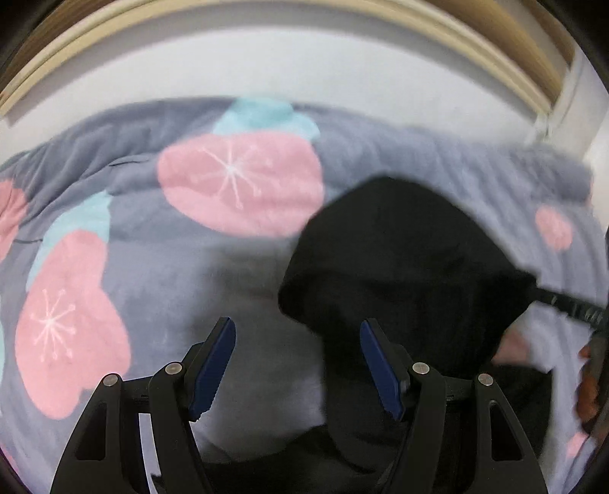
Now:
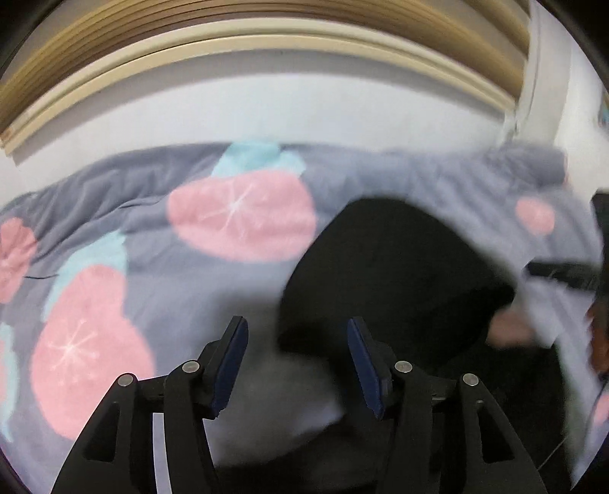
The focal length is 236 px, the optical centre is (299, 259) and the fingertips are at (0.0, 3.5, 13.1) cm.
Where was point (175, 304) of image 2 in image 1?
[156, 279]
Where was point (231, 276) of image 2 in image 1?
[221, 250]
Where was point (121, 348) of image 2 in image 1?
[97, 325]
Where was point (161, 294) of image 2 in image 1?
[143, 267]
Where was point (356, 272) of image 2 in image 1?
[366, 261]
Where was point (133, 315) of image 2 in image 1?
[112, 289]
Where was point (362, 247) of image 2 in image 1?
[376, 232]
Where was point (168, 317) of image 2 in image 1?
[147, 293]
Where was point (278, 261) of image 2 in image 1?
[276, 236]
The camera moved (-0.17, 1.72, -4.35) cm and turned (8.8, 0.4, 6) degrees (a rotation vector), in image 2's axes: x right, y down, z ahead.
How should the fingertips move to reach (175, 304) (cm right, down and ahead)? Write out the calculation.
In image 1: (156, 279)
Lens distortion: large, but it mostly cancels out here
With the camera's turn undone = (156, 279) rotated by (-8.8, -0.4, -6) degrees = (154, 332)
Parallax in y = 332 - 304 = 28 px
Pixels from centre = 332 - 259 = 73 px
Depth = (focal length * move down - pixels from centre * move ahead) / parallax = (236 * 1.72 - 73 * (-4.35)) / 28 = (405.92 - (-317.55)) / 28 = 723.47 / 28 = 25.8 cm
Right of the camera ≈ -15.3 cm
Down from the camera ≈ 5.6 cm
Offset = (right, down, depth) - fingertips = (-15.3, 5.6, 25.8) - (0.0, 3.5, 13.1) = (-15.3, 2.1, 12.7) cm
Between the fingers? no
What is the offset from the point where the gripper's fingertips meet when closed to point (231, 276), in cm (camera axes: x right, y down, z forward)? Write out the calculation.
In image 1: (221, 250)
Lens distortion: small
With the camera's turn undone = (221, 250) rotated by (-8.8, -0.4, -6) degrees = (220, 295)
Parallax in y = 295 - 276 = 19 px
Pixels from centre = 295 - 259 = 36 px
Depth = (focal length * move down - pixels from centre * move ahead) / parallax = (236 * 1.72 - 36 * (-4.35)) / 19 = (405.92 - (-156.6)) / 19 = 562.52 / 19 = 29.6 cm
Right of the camera ≈ -8.8 cm
Down from the camera ≈ 2.3 cm
Offset = (right, down, depth) - fingertips = (-8.8, 2.3, 29.6) - (0.0, 3.5, 13.1) = (-8.8, -1.2, 16.5) cm
Between the fingers? no
